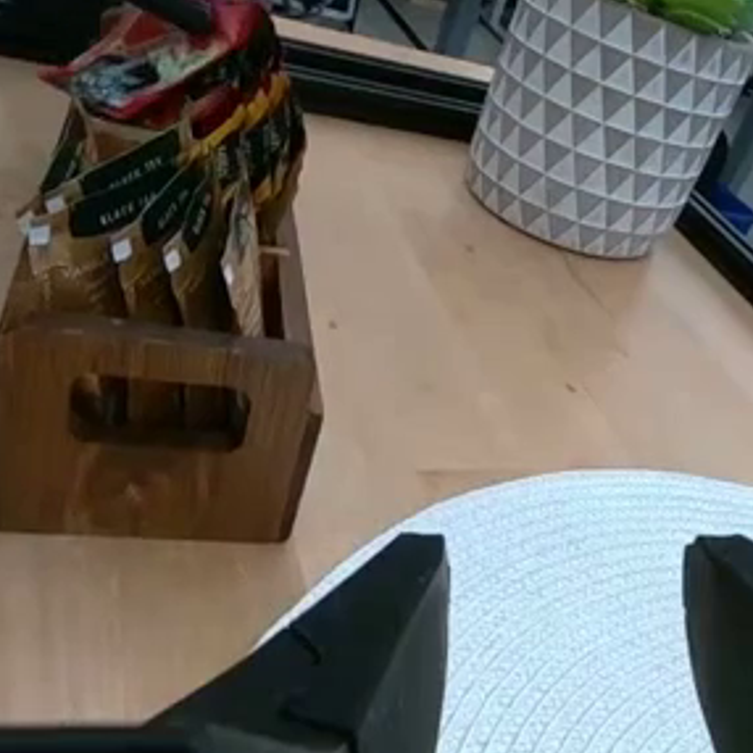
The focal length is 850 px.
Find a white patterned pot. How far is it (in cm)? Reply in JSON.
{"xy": [617, 85], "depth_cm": 41.2}
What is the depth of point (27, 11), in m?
0.430
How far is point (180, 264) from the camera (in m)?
0.196
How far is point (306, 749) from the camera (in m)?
0.050
